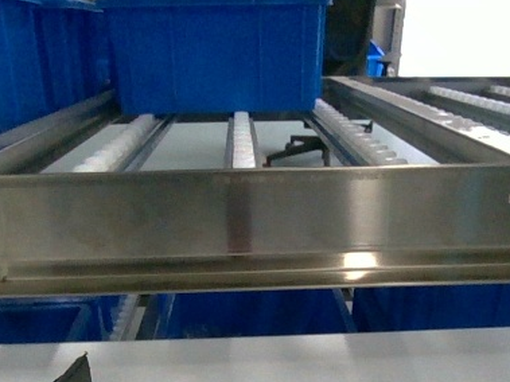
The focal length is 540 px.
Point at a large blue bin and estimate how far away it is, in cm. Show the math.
Location: (245, 50)
Opposite edges: (113, 56), (321, 52)
Apparent span = sqrt((321 - 113)**2 + (56 - 52)**2) = 208 px
True span ~ 32.5 cm
Distance from the camera = focal length * true span / apparent span = 540 * 32.5 / 208 = 84.4 cm
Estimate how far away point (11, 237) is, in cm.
39.6
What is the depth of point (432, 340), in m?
0.50
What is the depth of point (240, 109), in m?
0.89
